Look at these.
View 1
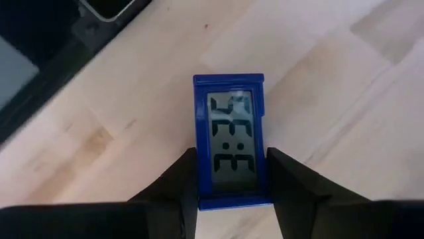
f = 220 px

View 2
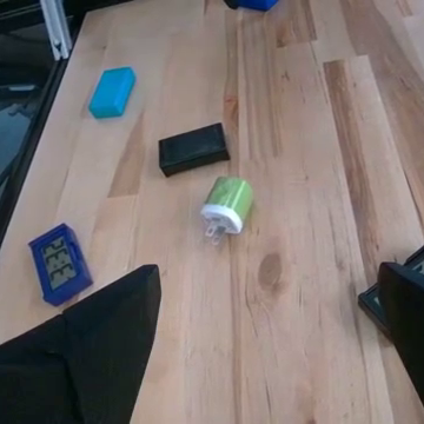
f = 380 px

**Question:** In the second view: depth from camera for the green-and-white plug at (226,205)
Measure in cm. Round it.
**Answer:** Approx. 28 centimetres.

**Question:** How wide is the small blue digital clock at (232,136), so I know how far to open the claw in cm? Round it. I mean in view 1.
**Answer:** Approx. 3 centimetres.

